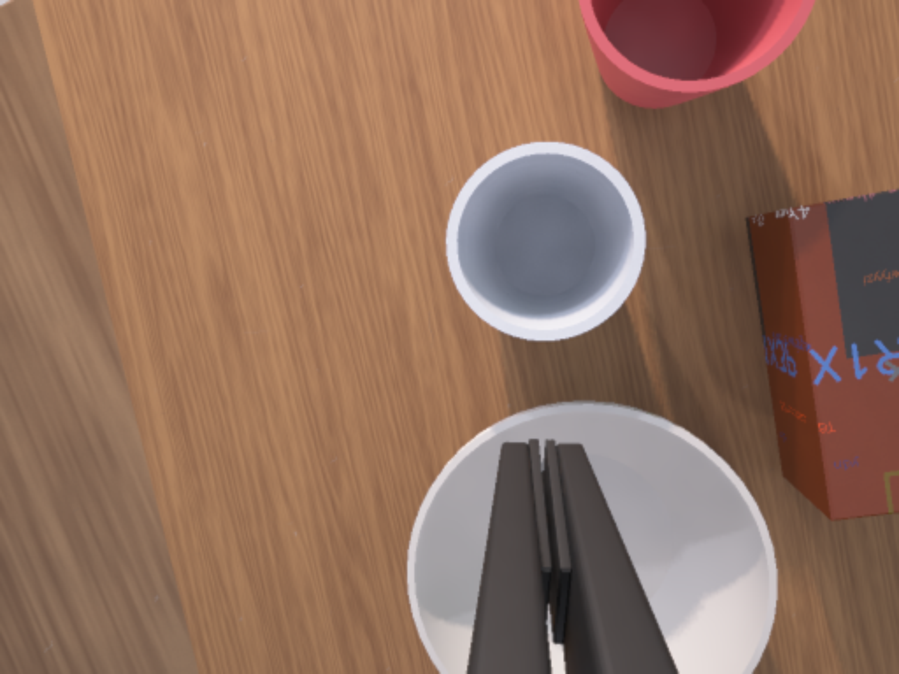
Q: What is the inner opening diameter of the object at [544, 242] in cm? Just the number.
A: 4.8
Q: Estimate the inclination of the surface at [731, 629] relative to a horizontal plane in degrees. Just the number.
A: 67
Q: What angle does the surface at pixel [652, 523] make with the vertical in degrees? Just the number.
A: 90
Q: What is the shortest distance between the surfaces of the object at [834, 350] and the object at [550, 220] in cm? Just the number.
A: 4.2
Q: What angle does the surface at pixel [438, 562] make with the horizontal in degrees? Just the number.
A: 59
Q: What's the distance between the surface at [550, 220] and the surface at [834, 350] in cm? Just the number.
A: 9.9
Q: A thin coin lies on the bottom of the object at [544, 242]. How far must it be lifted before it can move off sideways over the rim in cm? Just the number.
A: 5.7
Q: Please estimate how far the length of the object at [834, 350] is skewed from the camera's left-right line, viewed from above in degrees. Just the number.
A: 80
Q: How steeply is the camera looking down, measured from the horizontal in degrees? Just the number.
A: 80
